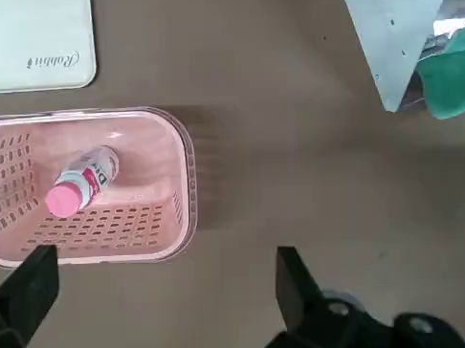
If the pink cap located at [63, 200] and the pink basket located at [10, 159] were moved into a crowded drawer, which would need the smaller clear patch, the pink cap located at [63, 200] or the pink basket located at [10, 159]? Answer: The pink cap
Compared with the pink cap located at [63, 200], is the pink basket located at [10, 159] the object that calls for a narrower grip from the robot hand? Answer: No
